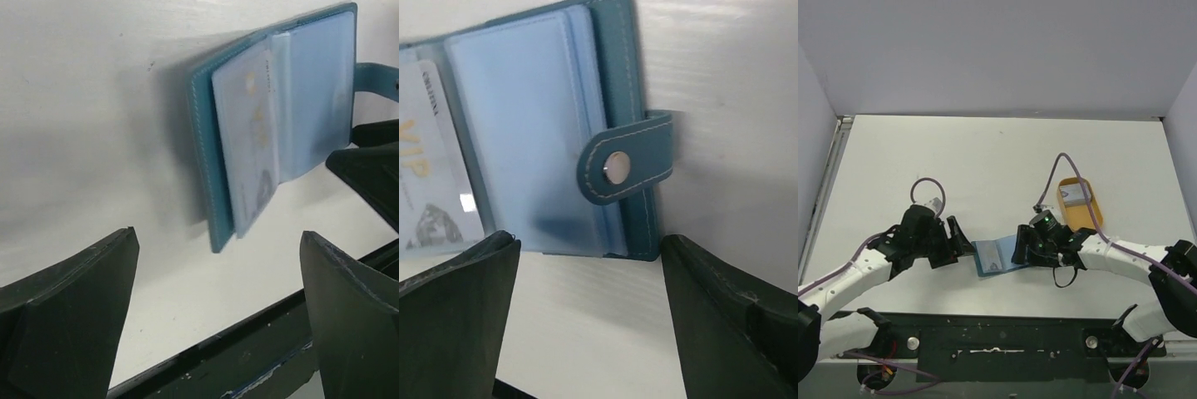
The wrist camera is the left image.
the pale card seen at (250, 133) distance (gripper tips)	7.9 centimetres
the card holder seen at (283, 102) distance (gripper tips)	11.3 centimetres
